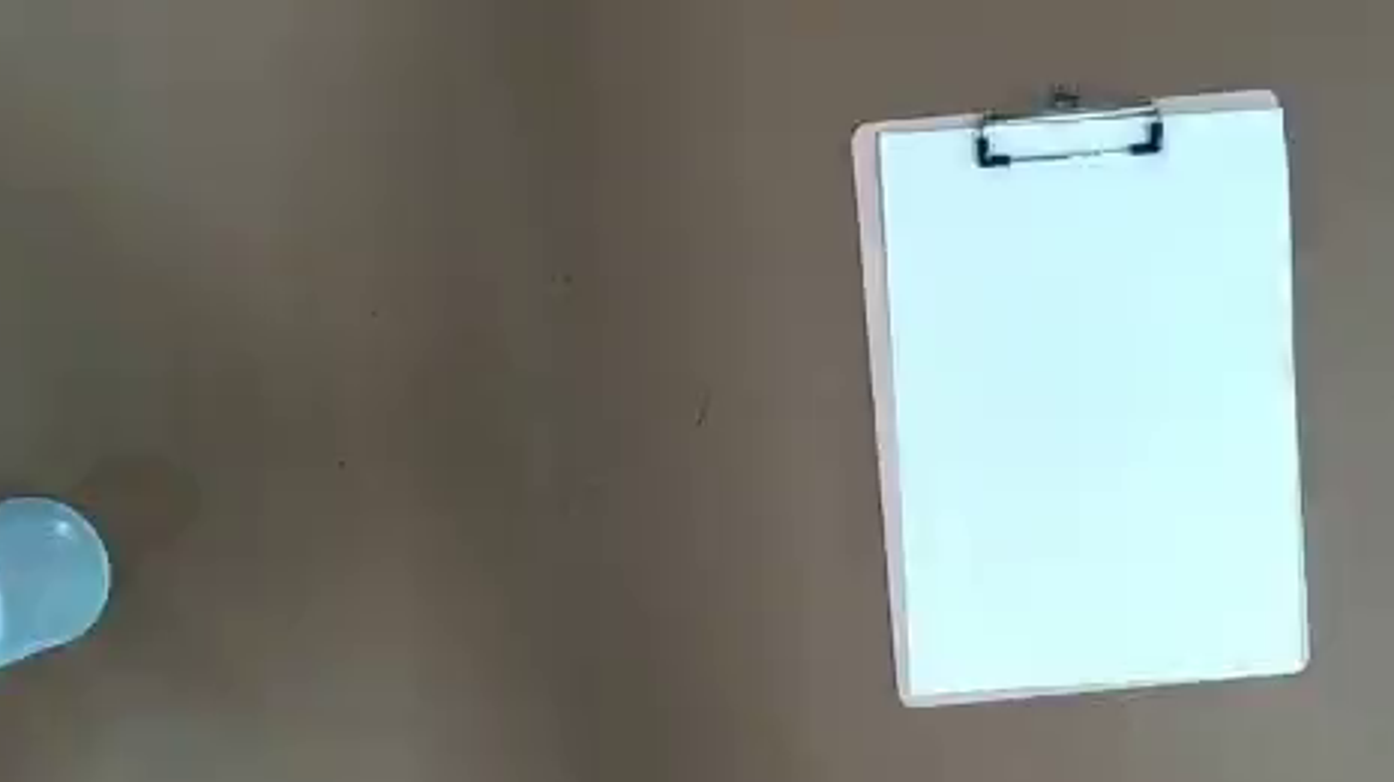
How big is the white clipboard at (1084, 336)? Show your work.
Physical span ≈ 31.1 cm
Edge pixels: (1066, 108), (1114, 691)
Span in pixels = sqrt((1114 - 1066)^2 + (691 - 108)^2) = 585 px
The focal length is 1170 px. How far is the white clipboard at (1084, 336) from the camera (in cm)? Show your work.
Distance = focal length * physical span / span in pixels = 1170 * 31.1 / 585 = 62.2 cm
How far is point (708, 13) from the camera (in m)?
0.602
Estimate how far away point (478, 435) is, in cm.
61.6
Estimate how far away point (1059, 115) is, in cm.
60.2
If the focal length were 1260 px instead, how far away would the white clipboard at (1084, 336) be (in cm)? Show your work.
Distance = focal length * physical span / span in pixels = 1260 * 31.1 / 585 = 67.0 cm
